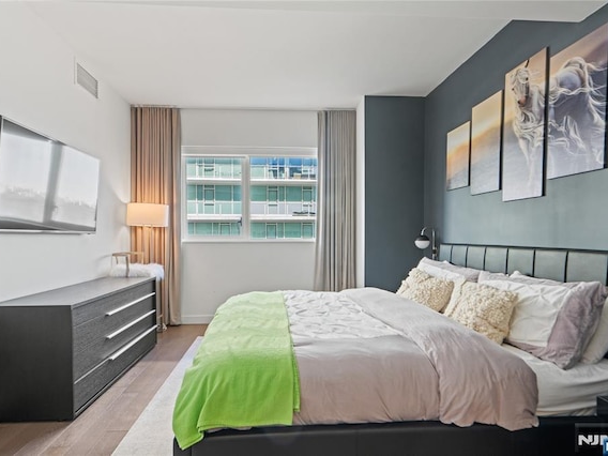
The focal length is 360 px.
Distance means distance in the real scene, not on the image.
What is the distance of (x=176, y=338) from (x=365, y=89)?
3579 mm

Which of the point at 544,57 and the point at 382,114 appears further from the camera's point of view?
the point at 382,114

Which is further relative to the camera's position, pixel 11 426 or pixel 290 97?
pixel 290 97

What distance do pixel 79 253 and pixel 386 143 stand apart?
346cm

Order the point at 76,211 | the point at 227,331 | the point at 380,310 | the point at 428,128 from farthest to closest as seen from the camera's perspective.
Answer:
the point at 428,128 > the point at 76,211 > the point at 380,310 > the point at 227,331

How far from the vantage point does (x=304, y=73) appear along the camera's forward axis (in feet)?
12.1

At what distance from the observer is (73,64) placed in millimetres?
3242

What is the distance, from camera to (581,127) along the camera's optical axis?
2098 mm

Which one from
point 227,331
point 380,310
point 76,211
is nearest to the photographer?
point 227,331

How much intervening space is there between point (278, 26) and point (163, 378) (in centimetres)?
300

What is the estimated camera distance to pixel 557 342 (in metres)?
1.79

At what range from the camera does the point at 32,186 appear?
8.39 feet

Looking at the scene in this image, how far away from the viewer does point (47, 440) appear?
2122 mm

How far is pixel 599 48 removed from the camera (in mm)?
2004

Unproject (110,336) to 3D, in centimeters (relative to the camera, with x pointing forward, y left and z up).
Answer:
(286, 152, -86)

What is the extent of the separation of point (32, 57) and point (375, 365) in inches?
126

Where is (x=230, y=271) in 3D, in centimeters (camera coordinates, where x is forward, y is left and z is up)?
(486, 98, -58)

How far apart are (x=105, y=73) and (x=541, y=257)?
4179 mm

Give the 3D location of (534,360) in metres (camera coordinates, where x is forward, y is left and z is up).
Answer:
(1.83, -1.15, -0.66)

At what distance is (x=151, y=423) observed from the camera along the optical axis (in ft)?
7.51

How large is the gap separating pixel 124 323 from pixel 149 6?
254cm

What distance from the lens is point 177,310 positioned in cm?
474

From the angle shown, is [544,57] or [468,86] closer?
[544,57]
